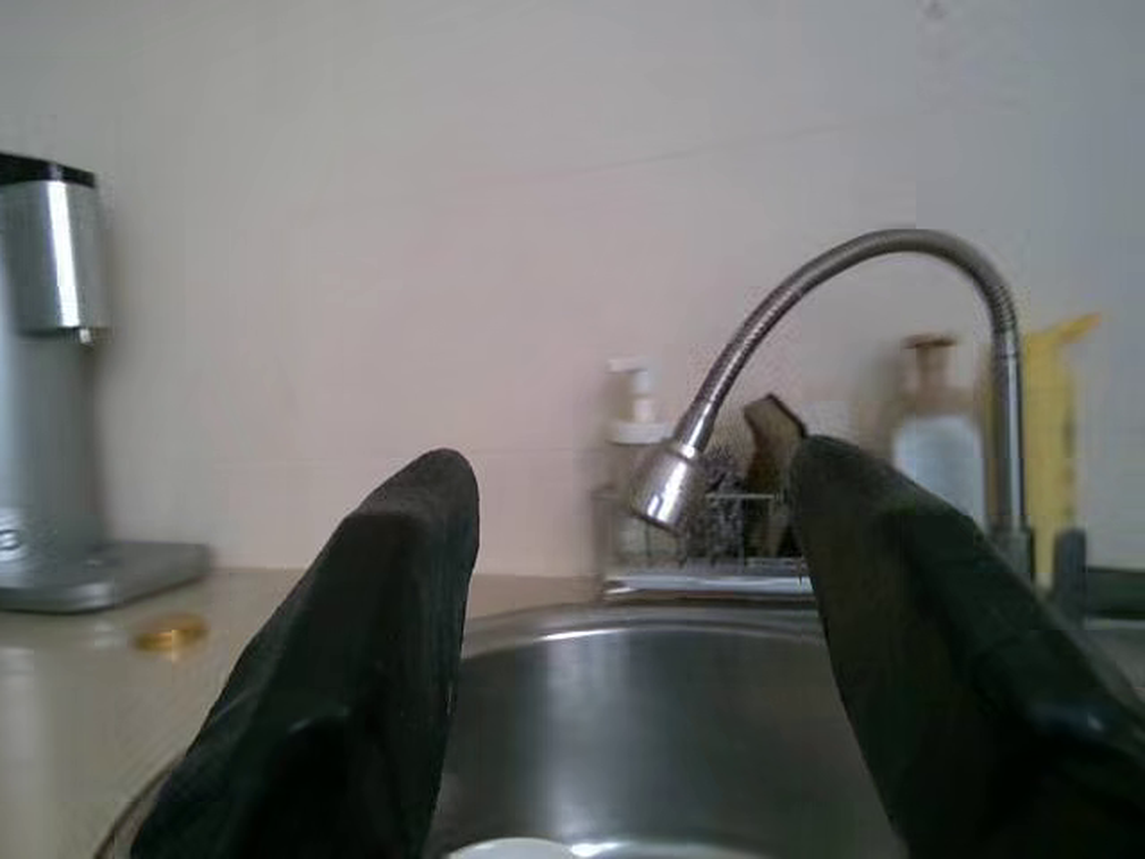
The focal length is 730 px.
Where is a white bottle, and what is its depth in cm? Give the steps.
Pixel: (936, 446)
Edge pixels: (895, 430), (977, 430)
Span in pixels = 977 − 895 = 82 px
Actual span ≈ 5.1 cm
Depth = focal length × actual span / span in pixels = 730 × 5.1 / 82 = 45.4 cm
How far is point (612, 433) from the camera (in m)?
0.56
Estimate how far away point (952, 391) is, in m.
0.48
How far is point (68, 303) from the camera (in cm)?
67.5
